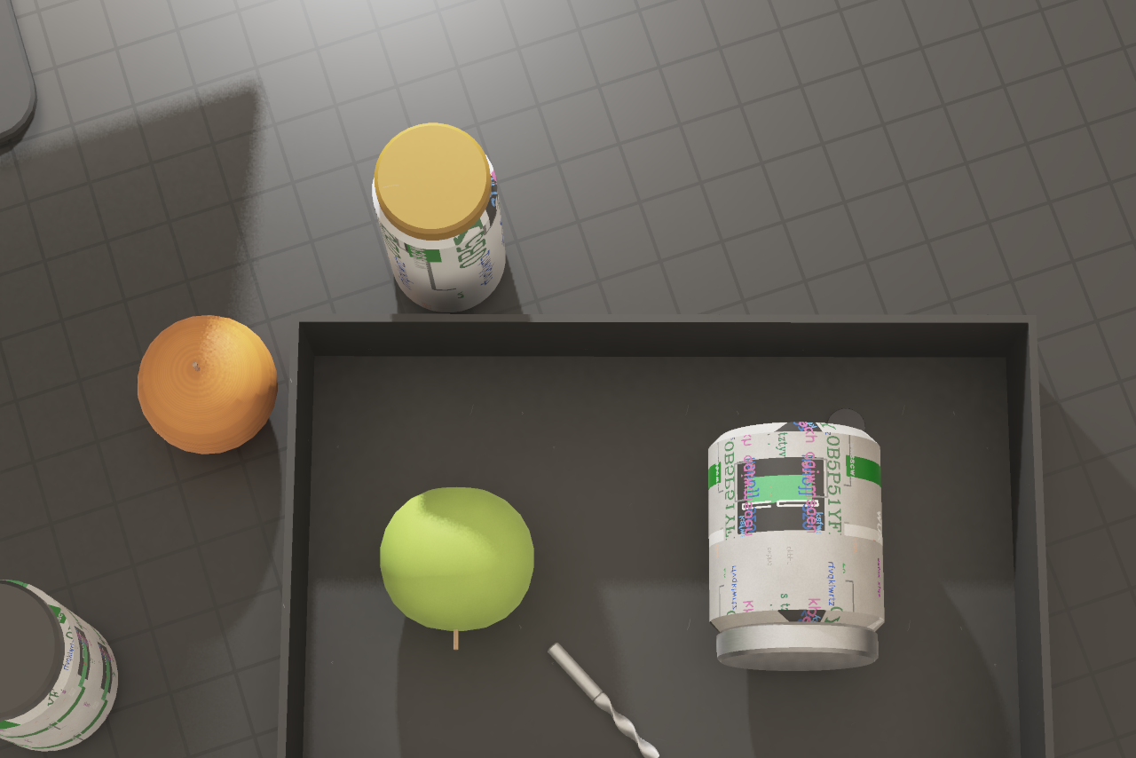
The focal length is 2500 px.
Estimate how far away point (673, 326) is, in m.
1.281
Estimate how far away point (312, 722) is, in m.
1.299
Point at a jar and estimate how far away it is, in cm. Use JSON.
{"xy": [795, 547], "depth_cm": 122.9}
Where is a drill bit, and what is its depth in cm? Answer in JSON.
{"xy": [599, 698], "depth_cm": 129.5}
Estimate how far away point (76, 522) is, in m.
1.328
